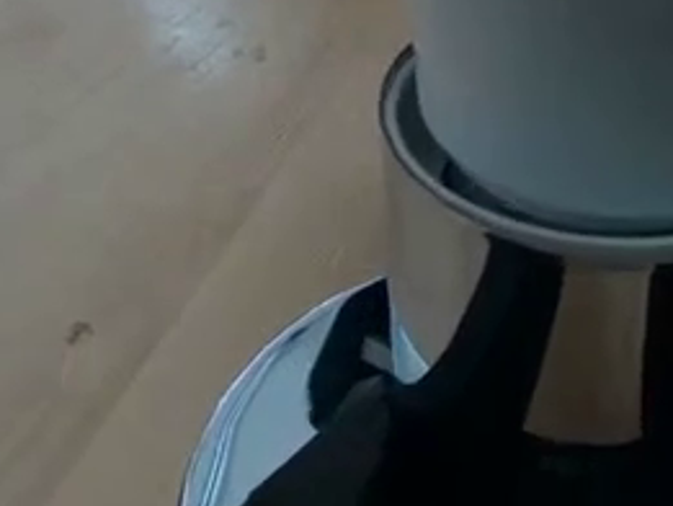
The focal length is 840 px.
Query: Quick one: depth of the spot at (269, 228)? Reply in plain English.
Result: Depth: 6.8 inches.
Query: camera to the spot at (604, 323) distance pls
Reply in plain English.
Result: Roughly 2.7 inches from the viewpoint.
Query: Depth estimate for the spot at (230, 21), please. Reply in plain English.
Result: About 9.4 inches from the camera.
